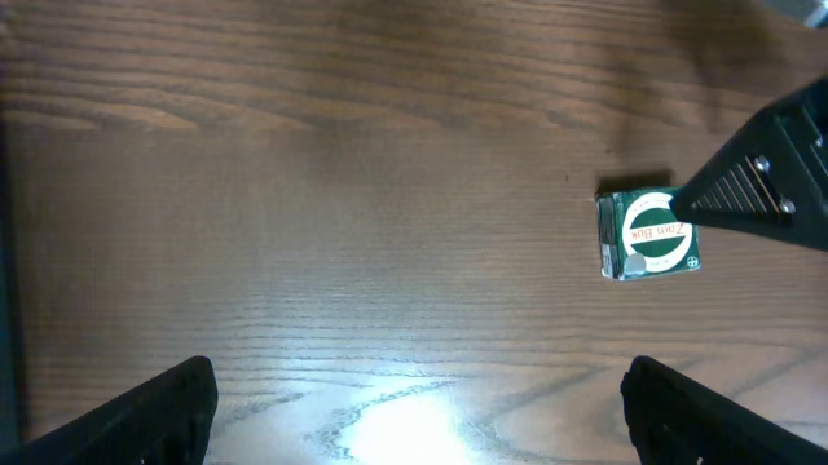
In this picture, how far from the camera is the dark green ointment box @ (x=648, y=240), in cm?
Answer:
29.2
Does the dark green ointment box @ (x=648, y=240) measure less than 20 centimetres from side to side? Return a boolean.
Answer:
true
